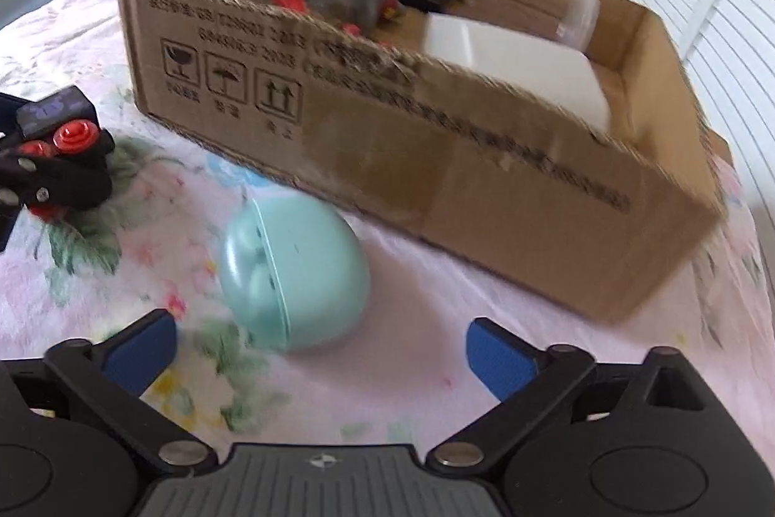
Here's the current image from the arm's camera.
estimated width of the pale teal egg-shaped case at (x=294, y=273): 5.0 cm
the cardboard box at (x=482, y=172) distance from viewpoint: 14.8 cm
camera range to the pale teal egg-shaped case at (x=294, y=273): 14.9 cm
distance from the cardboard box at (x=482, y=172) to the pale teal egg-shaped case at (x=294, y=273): 7.0 cm
